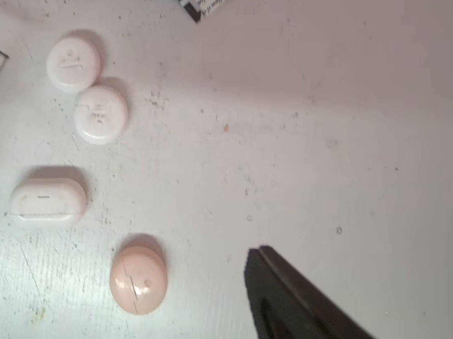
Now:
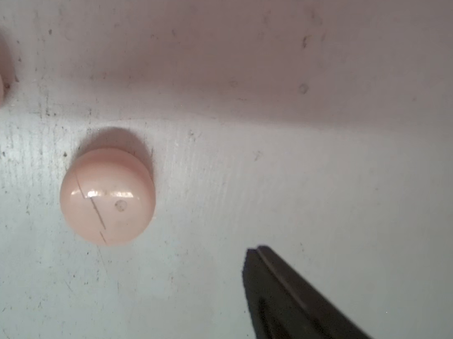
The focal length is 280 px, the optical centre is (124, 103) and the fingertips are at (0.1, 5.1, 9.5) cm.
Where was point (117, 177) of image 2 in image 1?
[146, 263]
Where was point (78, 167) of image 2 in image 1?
[123, 256]
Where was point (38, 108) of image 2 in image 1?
[100, 218]
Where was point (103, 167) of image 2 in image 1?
[138, 256]
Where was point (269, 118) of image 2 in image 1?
[232, 234]
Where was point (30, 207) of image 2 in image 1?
[85, 286]
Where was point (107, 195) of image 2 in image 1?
[140, 275]
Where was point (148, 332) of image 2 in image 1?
out of view
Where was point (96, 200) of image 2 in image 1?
[133, 277]
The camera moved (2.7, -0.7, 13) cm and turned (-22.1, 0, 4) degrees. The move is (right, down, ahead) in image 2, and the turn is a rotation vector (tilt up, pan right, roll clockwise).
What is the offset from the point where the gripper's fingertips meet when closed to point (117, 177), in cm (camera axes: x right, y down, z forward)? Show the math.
Match in image 1: (146, 263)
Lens distortion: small, but non-square pixels can throw off triangulation
Depth by eye ≈ 13.7 cm
Right of the camera ≈ -0.4 cm
Down from the camera ≈ 3.3 cm
From the fingertips = (right, down, depth) − fingertips = (-0.4, 3.3, 13.7) − (0.1, 5.1, 9.5) = (-0.5, -1.8, 4.2) cm
Between the fingers? no
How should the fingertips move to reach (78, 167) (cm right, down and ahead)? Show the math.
Match in image 1: (123, 256)
Lens distortion: small
Corrected for the turn = (123, 256) rotated by (22.1, 0, -4) degrees = (129, 135)
Parallax in x = 129 − 78 = 51 px
Pixels from centre = 129 − 124 = 5 px
Depth = (focal length × move right − pixels from centre × move ahead) ÷ parallax = (280 × 2.7 − 5 × 13) ÷ 51 = (756 − 65) ÷ 51 = 691 ÷ 51 = 13.5 cm
Right of the camera ≈ -2.2 cm
Down from the camera ≈ 2.9 cm
From the fingertips = (right, down, depth) − fingertips = (-2.2, 2.9, 13.5) − (0.1, 5.1, 9.5) = (-2.3, -2.2, 4.0) cm
Between the fingers? no
